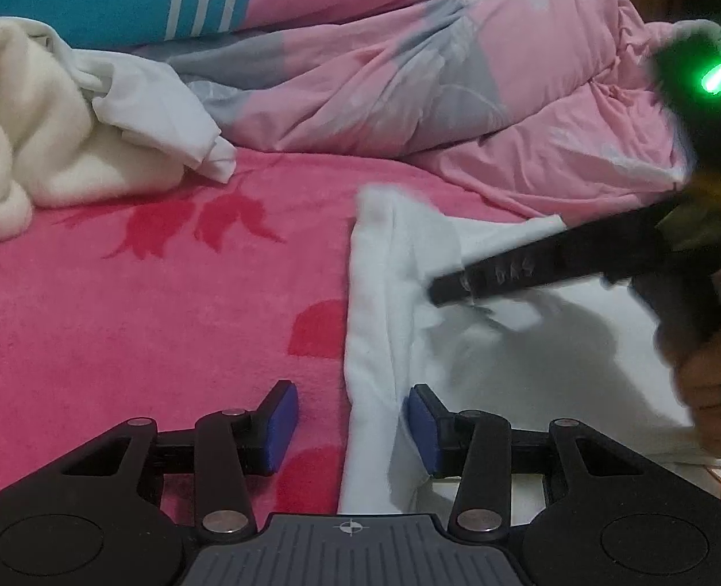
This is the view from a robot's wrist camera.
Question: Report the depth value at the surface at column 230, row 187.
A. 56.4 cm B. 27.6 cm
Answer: B.

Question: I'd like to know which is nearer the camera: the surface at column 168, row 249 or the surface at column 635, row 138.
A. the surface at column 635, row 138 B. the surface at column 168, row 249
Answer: B.

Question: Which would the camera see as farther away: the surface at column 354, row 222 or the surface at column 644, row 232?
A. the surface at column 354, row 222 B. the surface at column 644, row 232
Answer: A.

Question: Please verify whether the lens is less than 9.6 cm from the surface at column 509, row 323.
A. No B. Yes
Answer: A.

